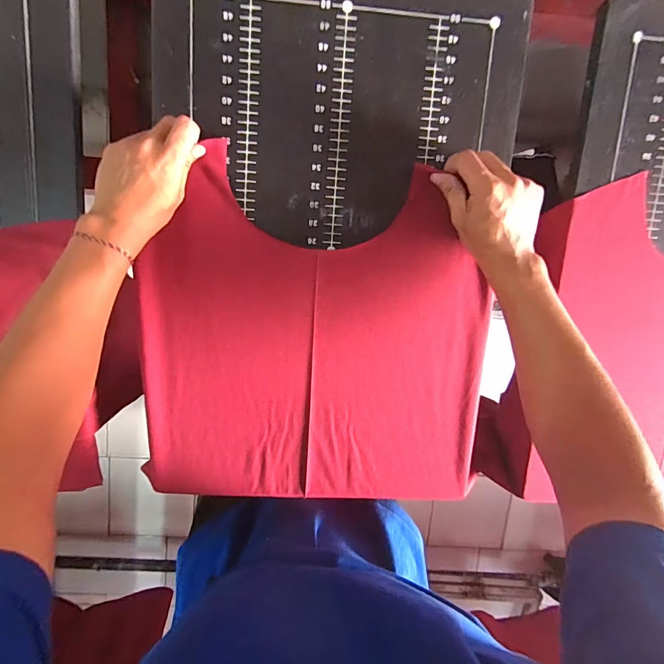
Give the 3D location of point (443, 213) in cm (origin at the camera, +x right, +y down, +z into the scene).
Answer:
(12.4, -13.3, 43.6)

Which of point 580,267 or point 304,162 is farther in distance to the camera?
point 580,267

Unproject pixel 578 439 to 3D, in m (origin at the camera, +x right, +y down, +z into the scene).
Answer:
(0.215, 0.094, 0.351)

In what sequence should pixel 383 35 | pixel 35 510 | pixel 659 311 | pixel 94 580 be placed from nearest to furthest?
pixel 35 510, pixel 383 35, pixel 659 311, pixel 94 580

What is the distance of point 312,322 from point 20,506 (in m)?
0.301

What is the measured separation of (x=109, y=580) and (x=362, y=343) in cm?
182.2

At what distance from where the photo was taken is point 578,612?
0.946 ft

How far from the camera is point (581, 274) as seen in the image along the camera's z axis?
0.522 m

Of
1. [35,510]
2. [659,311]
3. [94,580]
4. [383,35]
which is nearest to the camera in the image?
[35,510]

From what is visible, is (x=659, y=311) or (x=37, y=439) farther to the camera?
(x=659, y=311)

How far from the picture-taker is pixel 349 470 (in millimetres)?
489

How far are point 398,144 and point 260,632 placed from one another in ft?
1.535

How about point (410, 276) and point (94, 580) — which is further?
point (94, 580)

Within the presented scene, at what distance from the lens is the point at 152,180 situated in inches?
13.72

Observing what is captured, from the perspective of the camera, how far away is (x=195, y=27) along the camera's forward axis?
0.383 meters

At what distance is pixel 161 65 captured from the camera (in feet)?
1.268

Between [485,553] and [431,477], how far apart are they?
1.485 metres

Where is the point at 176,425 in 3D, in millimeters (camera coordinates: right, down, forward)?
(-187, 112, 449)

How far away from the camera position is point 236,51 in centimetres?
39.0

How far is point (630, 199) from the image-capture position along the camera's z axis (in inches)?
18.49

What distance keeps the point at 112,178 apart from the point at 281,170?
169mm

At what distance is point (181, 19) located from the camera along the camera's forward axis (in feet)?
1.243

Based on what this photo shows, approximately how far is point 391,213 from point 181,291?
25.2 cm
